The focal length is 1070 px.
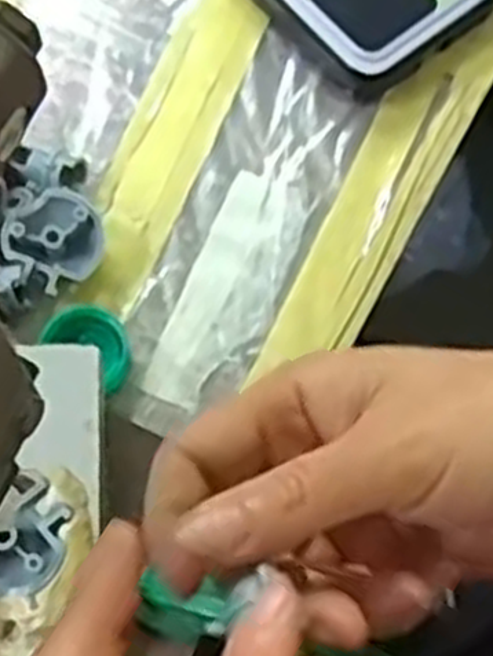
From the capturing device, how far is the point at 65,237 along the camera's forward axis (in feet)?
1.30

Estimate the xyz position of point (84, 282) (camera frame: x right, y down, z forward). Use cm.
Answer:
(-6.2, -1.7, 41.0)

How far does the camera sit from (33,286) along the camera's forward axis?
1.309ft

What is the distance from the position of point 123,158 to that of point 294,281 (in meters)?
0.08

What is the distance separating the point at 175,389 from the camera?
0.40 metres

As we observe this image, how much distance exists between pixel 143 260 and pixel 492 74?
16.3 centimetres

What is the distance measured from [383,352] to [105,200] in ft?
0.57

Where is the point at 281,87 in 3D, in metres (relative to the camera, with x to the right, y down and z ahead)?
(0.014, -0.096, 0.439)

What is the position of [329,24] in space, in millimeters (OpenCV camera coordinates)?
(32, -119, 432)

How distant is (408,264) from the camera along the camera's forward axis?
32.31 inches

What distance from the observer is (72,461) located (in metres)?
0.33

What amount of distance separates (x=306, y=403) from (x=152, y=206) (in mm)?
165

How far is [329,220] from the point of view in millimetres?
421

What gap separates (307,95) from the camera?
17.34 inches

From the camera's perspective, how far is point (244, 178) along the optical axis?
1.403 ft

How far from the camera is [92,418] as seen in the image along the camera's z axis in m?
0.34

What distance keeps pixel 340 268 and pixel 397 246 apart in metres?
0.02
